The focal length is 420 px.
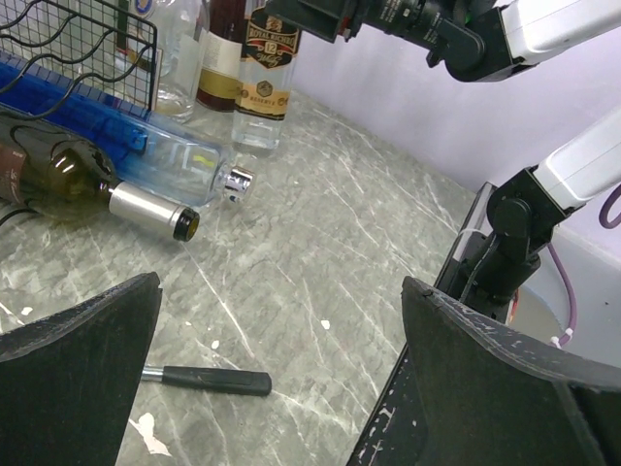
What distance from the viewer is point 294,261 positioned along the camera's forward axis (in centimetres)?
43.8

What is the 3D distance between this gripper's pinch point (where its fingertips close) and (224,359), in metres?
0.208

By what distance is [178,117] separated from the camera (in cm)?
55.2

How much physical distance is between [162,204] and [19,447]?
0.926 ft

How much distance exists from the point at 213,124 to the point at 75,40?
0.191 m

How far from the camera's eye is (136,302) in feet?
0.407

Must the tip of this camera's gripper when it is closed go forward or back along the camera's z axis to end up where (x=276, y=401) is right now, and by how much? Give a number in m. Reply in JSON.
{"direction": "forward", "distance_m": 0.172}

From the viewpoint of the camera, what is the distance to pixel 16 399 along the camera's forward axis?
0.233ft

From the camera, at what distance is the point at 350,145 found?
676mm

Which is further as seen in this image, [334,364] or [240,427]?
[334,364]

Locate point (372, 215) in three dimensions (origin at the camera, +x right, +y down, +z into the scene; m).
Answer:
(0.080, -0.023, 0.550)

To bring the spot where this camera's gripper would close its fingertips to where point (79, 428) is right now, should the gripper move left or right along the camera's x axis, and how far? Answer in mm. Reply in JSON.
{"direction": "left", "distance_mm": 42}

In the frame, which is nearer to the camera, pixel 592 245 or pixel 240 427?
pixel 240 427

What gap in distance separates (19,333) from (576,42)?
47.4 cm

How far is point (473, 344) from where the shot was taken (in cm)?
9.2

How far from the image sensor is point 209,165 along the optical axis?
0.390 m

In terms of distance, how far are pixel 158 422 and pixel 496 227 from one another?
36.7cm

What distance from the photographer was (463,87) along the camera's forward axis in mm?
696

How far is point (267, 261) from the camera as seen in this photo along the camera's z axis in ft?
1.395

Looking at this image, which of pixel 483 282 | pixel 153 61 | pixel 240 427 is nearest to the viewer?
pixel 240 427

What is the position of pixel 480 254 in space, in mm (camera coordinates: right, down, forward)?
(198, 25, 493)

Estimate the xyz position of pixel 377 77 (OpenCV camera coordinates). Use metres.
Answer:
(0.119, -0.277, 0.751)

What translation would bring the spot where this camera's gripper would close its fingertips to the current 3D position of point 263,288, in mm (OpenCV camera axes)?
(-34, 35, 249)

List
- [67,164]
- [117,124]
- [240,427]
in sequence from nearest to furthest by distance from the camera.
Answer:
[240,427] → [67,164] → [117,124]

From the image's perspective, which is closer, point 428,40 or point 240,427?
point 240,427

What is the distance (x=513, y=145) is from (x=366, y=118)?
0.259m

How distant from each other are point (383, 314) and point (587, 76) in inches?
19.15
